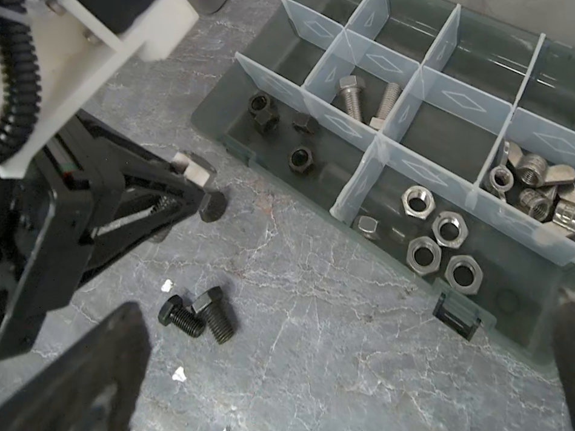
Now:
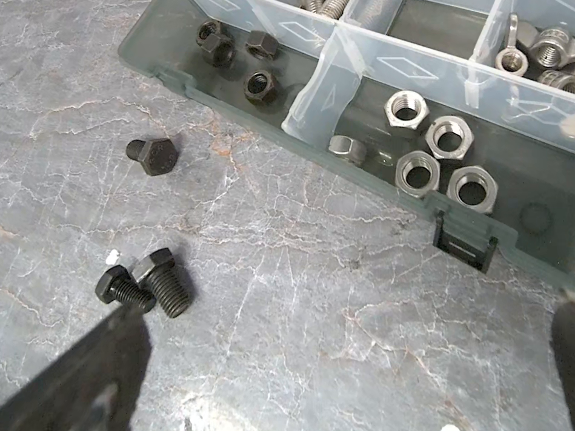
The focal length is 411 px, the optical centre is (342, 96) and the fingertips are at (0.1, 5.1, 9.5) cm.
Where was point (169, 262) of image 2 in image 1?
[220, 298]
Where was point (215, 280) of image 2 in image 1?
[255, 316]
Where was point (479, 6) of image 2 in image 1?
[481, 124]
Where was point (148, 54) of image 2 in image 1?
[212, 120]
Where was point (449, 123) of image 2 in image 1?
[450, 217]
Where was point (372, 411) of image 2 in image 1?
out of view
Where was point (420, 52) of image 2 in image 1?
[438, 170]
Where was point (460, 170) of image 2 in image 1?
[456, 257]
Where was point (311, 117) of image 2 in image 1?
[348, 202]
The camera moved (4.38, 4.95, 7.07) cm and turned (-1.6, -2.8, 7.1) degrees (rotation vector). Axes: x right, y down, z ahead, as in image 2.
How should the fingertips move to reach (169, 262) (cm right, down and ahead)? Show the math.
Same point in image 1: (220, 298)
Lens distortion: small
Without the rotation = (220, 298) rotated by (1.6, 2.8, -7.1) degrees = (267, 294)
Parallax in x = 267 − 169 = 98 px
Pixels from centre = 267 − 342 = -75 px
Depth = (focal length × move right − pixels from centre × move ahead) / parallax = (411 × 4.38 − (-75) × 7.07) / 98 = (1800.18 − (-530.25)) / 98 = 2330.43 / 98 = 23.8 cm
Right of the camera ≈ -10.1 cm
Down from the camera ≈ 9.0 cm
Offset = (right, down, depth) − fingertips = (-10.1, 9.0, 23.8) − (0.1, 5.1, 9.5) = (-10.2, 3.9, 14.3) cm
If I closed now, would that point be between the fingertips? no
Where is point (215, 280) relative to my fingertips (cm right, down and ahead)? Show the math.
Same point in image 1: (255, 316)
Lens distortion: small
Without the rotation = (255, 316) rotated by (1.6, 2.8, -7.1) degrees = (303, 307)
Parallax in x = 303 − 215 = 88 px
Pixels from centre = 303 − 342 = -39 px
Depth = (focal length × move right − pixels from centre × move ahead) / parallax = (411 × 4.38 − (-39) × 7.07) / 88 = (1800.18 − (-275.73)) / 88 = 2075.91 / 88 = 23.6 cm
Right of the camera ≈ -7.3 cm
Down from the camera ≈ 9.9 cm
Offset = (right, down, depth) − fingertips = (-7.3, 9.9, 23.6) − (0.1, 5.1, 9.5) = (-7.4, 4.8, 14.1) cm
If I closed now, would that point be between the fingertips? no
